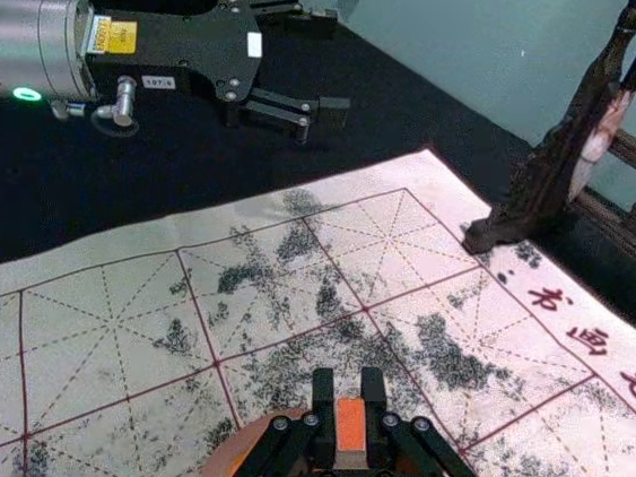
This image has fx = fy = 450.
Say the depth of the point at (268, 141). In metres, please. 0.428
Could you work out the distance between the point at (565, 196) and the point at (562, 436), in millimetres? 149
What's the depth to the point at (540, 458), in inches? 8.7
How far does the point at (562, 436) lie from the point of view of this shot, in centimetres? 22.8
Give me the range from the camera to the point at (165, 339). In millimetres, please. 266
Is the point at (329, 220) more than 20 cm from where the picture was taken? yes
